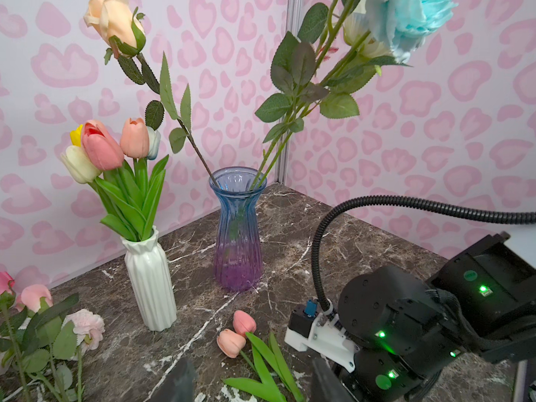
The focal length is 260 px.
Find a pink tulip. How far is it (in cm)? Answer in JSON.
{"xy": [100, 146], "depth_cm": 25.6}
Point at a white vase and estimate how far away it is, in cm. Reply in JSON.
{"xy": [146, 263], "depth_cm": 37.6}
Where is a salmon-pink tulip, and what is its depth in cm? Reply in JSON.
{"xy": [134, 140], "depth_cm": 30.4}
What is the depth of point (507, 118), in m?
0.522
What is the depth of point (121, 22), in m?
0.267
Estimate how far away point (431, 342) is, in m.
0.225
